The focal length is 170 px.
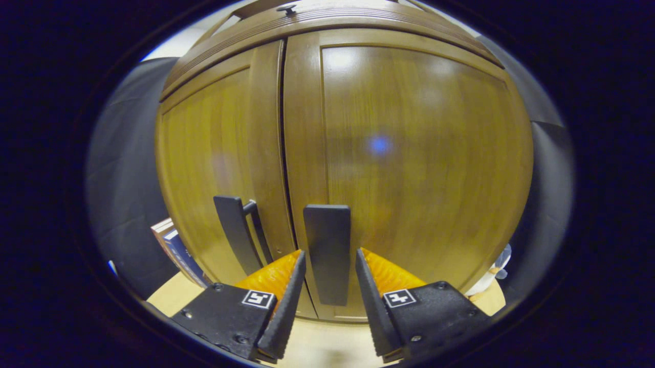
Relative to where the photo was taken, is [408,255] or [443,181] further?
[408,255]

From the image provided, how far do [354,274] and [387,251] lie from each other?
48 millimetres

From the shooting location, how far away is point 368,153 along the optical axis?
0.111 m

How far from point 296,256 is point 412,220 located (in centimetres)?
10.6

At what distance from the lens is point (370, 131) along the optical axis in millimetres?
105

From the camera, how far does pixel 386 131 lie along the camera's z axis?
0.103 metres

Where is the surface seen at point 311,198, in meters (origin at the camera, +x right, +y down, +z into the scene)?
(-0.014, 0.010, 0.131)

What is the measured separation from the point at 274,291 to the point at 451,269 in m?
0.201

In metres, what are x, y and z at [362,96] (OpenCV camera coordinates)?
(0.023, -0.073, 0.097)

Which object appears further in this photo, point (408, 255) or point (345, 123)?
point (408, 255)

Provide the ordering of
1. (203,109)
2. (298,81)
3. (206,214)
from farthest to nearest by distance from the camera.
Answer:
(206,214) → (203,109) → (298,81)

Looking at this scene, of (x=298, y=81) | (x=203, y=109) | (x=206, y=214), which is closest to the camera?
(x=298, y=81)

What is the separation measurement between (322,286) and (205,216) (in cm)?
18.0

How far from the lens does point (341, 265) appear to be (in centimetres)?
13.5

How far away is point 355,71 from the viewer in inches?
3.54

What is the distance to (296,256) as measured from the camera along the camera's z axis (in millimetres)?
131

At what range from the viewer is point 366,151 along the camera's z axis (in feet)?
0.364

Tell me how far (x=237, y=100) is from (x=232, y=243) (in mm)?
152

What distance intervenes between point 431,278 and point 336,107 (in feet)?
0.770

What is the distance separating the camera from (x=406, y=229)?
12.7cm

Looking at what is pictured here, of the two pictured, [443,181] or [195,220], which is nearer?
[443,181]

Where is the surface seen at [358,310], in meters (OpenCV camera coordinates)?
(0.047, 0.218, 0.183)

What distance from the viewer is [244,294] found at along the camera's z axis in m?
0.061
